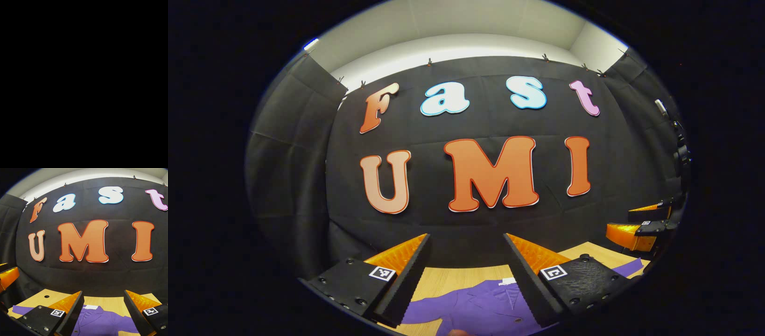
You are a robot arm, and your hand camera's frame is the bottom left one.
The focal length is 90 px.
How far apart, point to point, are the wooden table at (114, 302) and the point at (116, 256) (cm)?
40.6 cm
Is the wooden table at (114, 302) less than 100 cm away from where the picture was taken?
Yep
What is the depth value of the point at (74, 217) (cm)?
53.6 cm
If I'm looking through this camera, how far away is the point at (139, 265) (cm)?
46.5 cm
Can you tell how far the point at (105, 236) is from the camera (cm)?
48.7 cm
